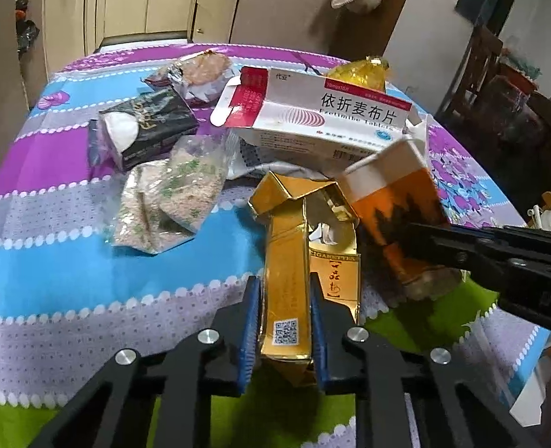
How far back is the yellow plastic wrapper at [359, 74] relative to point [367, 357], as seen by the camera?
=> ~89 millimeters
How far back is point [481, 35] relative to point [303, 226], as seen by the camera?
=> ~768 millimeters
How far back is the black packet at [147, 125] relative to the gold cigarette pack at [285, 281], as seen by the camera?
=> ~46 millimeters
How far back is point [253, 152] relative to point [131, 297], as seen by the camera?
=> ~40 millimeters
